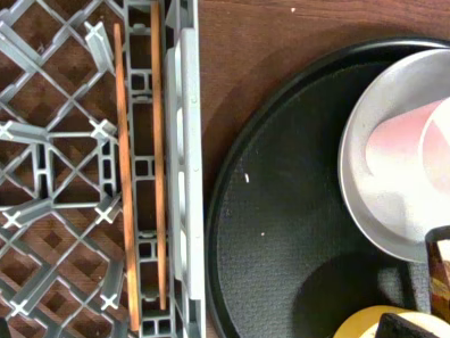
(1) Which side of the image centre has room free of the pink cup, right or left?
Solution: left
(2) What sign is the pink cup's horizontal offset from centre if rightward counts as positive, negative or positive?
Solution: positive
